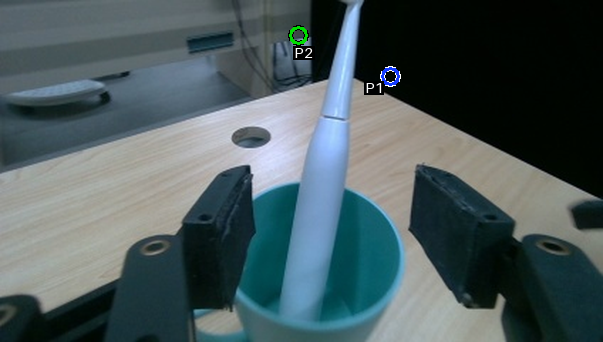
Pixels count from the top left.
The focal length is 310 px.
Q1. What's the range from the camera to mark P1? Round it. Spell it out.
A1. forty-five inches

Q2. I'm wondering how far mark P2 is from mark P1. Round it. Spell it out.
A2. twenty-two inches

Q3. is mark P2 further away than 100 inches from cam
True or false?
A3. false

